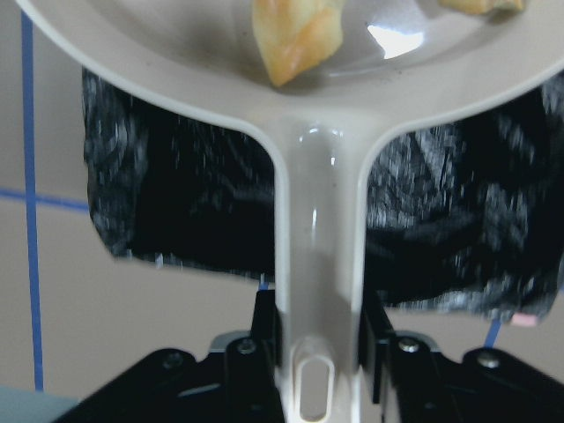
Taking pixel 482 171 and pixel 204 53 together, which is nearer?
pixel 204 53

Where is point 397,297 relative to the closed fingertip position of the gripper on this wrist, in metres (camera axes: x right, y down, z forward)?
(0.070, 0.027, 0.152)

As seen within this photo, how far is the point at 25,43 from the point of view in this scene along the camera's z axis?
1.167ft

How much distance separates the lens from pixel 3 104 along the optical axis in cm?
37.2

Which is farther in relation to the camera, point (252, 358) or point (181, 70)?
point (181, 70)

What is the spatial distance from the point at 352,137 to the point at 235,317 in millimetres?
326

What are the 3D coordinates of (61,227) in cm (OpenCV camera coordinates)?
(-22.5, 1.8, 40.6)

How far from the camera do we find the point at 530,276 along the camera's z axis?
0.991ft

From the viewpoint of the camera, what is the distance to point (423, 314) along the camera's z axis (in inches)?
16.42

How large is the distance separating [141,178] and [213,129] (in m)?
0.061

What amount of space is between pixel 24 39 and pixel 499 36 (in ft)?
1.232

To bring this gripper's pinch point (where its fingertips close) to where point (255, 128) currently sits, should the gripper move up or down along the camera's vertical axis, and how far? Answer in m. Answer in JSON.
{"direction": "up", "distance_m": 0.065}

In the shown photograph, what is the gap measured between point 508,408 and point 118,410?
87 millimetres

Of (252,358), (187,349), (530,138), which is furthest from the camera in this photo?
(187,349)

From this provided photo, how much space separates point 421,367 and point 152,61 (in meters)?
0.137

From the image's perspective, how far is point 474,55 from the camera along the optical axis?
16.3 cm

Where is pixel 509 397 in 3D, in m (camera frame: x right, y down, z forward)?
(0.050, 0.043, 0.094)

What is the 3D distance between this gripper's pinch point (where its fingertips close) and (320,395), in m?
0.033

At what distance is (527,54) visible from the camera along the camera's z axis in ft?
0.469

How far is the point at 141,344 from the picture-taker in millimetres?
444

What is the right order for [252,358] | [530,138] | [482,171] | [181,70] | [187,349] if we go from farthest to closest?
[187,349], [482,171], [530,138], [181,70], [252,358]

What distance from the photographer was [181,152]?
295mm

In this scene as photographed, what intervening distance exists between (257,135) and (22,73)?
33.5 cm

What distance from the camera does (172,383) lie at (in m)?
0.097

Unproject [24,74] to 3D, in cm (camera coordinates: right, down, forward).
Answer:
(-23.5, -12.0, 36.3)

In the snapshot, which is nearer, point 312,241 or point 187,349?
point 312,241

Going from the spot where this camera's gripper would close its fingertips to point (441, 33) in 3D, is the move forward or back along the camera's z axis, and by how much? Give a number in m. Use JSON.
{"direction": "forward", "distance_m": 0.021}
